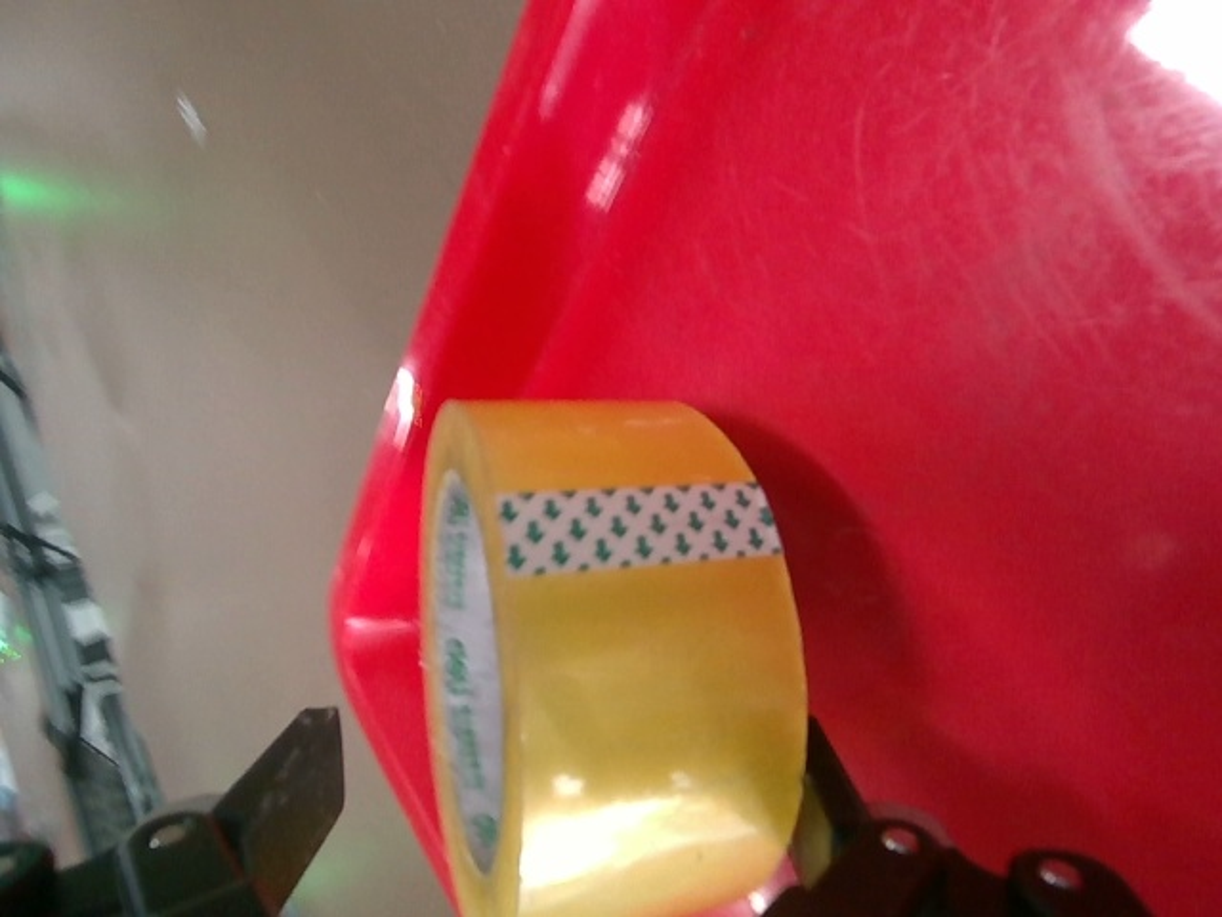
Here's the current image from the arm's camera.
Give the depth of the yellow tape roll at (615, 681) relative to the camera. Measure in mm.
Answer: 114 mm
